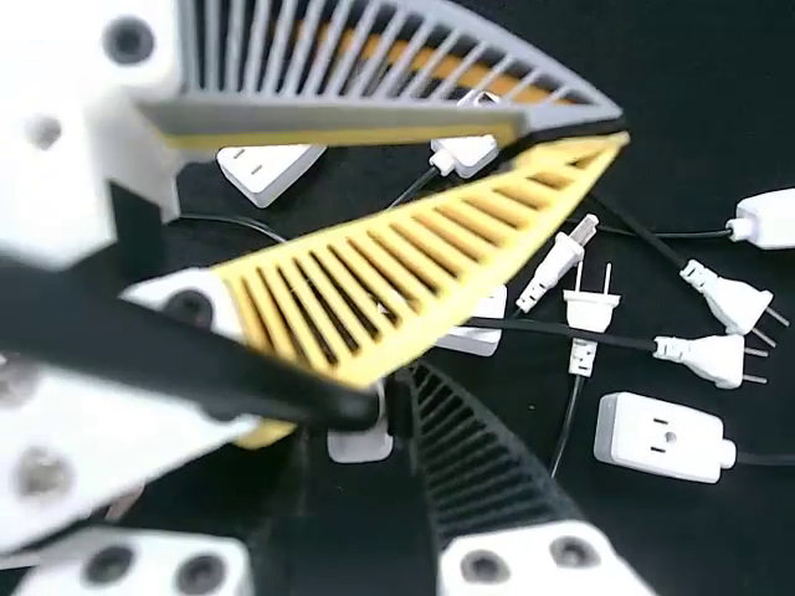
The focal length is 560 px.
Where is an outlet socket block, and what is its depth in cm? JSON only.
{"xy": [658, 436], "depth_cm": 23.9}
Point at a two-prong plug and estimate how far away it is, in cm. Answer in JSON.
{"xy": [584, 299], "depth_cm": 26.1}
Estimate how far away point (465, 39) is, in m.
0.08
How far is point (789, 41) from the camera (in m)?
0.31
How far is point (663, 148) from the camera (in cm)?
29.3
